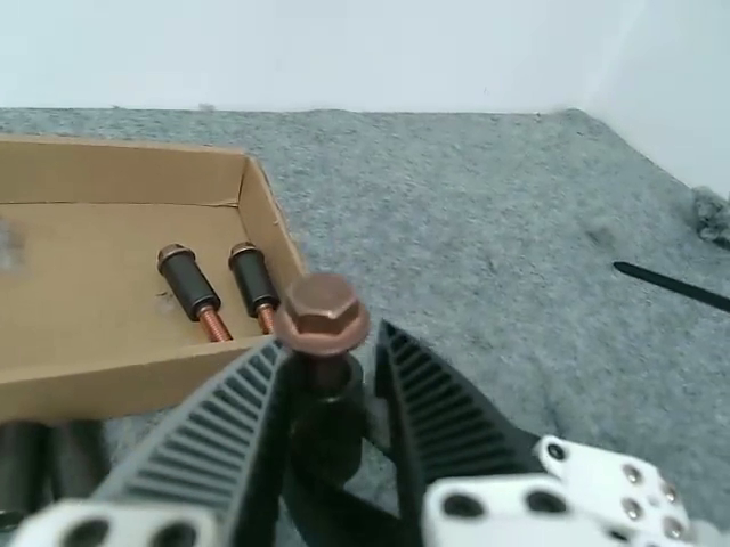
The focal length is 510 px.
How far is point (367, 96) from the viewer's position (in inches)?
19.68

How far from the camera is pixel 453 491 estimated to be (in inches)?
2.95

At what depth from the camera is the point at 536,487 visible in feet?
0.252

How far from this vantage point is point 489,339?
0.339m

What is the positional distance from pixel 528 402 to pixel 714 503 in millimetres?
111

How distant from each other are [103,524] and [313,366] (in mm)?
51

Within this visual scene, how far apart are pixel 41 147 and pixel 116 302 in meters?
0.092

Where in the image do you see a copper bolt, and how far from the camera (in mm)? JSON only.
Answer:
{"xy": [322, 313], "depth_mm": 105}

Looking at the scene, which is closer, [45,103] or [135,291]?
[135,291]

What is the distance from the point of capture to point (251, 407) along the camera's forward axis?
98 millimetres

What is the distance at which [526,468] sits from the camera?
0.267 feet

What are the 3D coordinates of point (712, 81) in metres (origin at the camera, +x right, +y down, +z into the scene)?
(0.377, -0.213, 0.555)

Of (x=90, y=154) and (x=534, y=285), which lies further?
(x=534, y=285)

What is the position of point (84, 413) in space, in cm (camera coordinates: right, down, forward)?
(-11.7, 5.7, 21.6)

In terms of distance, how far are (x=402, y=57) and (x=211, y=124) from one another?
19.0cm

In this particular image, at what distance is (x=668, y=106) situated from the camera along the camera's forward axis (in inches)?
23.74

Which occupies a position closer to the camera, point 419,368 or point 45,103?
point 419,368

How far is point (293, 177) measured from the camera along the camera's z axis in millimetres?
409

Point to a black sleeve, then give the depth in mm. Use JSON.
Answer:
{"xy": [329, 416], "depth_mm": 120}
